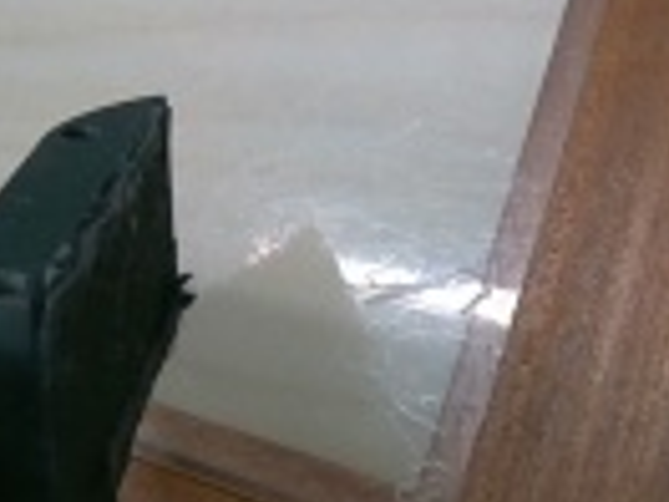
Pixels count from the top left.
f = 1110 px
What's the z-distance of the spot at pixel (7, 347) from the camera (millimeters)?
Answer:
70 millimeters
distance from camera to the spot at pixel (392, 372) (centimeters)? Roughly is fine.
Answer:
14 centimeters
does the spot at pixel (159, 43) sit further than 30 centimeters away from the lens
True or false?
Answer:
False
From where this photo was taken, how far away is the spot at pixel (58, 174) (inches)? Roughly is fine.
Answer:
3 inches
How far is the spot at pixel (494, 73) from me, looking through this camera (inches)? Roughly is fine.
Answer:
6 inches
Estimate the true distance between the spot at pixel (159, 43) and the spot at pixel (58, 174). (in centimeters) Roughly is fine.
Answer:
9 centimeters
